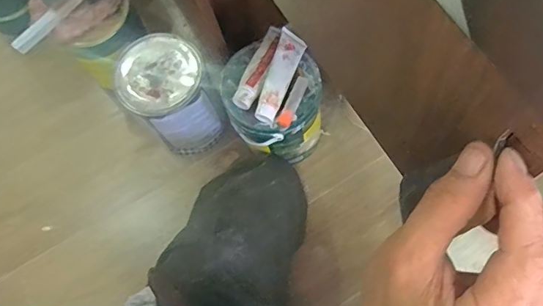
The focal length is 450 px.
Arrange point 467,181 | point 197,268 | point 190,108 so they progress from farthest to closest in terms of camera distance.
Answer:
1. point 190,108
2. point 197,268
3. point 467,181

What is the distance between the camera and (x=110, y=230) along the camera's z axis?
94.7cm

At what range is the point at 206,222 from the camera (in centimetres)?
69.7

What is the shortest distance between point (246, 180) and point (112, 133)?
414mm

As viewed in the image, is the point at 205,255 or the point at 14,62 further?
the point at 14,62

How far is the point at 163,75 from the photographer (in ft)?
2.716

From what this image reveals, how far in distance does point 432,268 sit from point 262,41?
666 mm

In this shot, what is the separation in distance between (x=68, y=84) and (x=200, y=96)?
43.9 cm

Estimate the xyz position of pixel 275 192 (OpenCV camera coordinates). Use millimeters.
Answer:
(8, 69, 776)

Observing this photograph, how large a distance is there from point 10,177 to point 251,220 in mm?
608

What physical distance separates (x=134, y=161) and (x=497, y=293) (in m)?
0.920

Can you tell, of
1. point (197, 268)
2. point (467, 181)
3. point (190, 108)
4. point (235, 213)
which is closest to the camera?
point (467, 181)

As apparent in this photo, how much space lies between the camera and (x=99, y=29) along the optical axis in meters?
0.879

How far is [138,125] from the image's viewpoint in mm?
1025

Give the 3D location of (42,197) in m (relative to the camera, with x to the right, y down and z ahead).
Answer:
(-0.476, 0.096, 1.000)

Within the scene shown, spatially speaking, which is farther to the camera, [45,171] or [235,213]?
[45,171]

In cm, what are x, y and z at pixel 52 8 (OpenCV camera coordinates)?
(-37.8, -25.0, 85.1)

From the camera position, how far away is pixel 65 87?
1093 mm

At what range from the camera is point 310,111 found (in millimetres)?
780

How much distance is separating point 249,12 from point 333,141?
0.333 meters

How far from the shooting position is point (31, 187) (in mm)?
1013

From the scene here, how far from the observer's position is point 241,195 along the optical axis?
744mm

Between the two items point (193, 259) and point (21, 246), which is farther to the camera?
point (21, 246)
